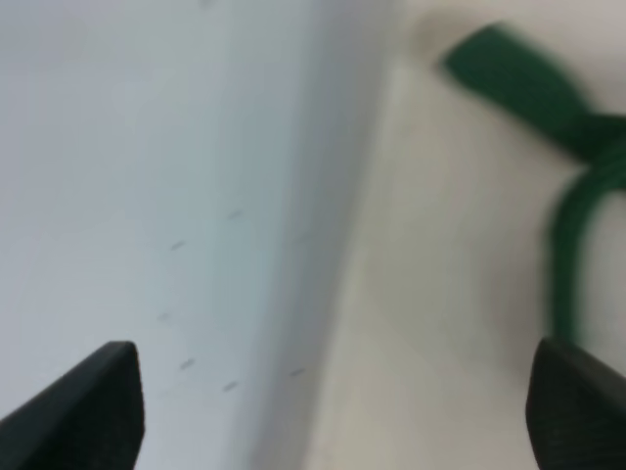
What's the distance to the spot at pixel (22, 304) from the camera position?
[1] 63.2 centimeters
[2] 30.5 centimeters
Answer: [2] 30.5 centimeters
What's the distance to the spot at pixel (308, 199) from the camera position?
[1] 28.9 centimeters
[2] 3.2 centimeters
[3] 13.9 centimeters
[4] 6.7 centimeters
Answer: [1] 28.9 centimeters
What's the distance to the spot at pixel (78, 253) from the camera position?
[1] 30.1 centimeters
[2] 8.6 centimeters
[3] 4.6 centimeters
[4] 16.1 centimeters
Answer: [1] 30.1 centimeters
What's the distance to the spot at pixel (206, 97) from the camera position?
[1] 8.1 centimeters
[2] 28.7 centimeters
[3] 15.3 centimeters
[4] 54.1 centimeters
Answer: [2] 28.7 centimeters
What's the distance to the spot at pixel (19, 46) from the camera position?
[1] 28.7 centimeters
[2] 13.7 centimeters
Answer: [1] 28.7 centimeters
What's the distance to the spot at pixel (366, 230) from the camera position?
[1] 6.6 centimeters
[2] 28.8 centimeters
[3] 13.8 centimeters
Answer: [2] 28.8 centimeters
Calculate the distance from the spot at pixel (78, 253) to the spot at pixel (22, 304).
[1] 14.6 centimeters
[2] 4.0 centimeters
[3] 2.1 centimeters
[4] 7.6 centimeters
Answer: [2] 4.0 centimeters
